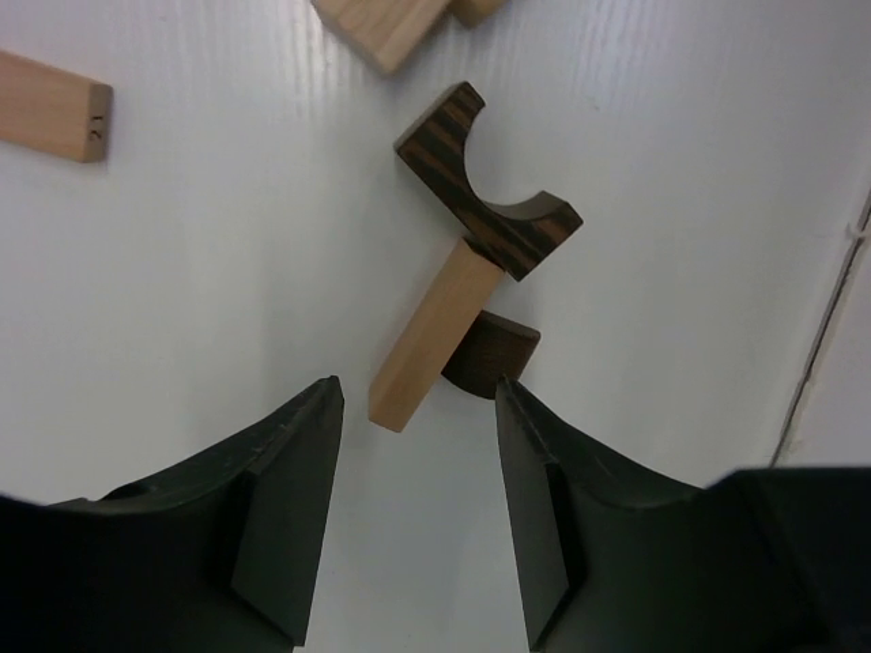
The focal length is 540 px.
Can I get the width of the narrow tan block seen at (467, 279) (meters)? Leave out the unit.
0.020
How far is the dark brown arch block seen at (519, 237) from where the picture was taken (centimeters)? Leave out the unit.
17.4
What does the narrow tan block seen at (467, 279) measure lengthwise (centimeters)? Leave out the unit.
7.3
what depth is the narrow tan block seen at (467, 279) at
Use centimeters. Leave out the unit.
18.4
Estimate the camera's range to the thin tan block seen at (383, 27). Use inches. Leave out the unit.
5.8
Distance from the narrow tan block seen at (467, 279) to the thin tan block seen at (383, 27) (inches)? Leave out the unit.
3.2
